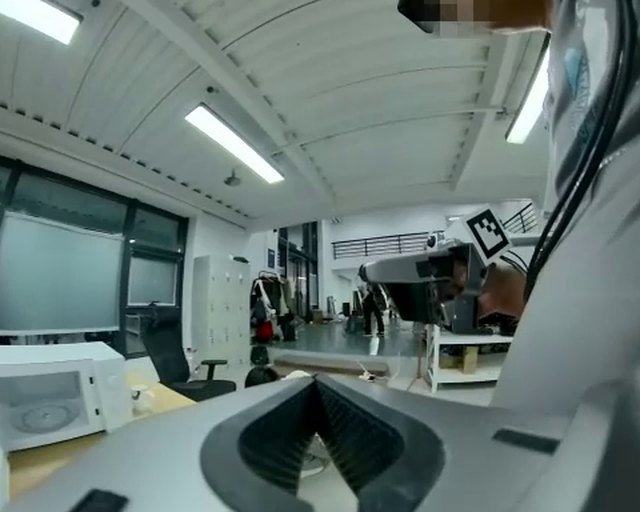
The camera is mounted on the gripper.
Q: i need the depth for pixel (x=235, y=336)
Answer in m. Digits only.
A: 3.0
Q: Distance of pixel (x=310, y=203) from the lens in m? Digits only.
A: 3.8
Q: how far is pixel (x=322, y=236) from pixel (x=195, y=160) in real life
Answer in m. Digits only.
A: 4.1
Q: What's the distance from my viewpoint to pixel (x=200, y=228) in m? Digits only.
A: 3.2
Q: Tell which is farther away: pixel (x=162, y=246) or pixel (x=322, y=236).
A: pixel (x=322, y=236)
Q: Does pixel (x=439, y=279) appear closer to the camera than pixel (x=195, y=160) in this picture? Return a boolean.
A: True
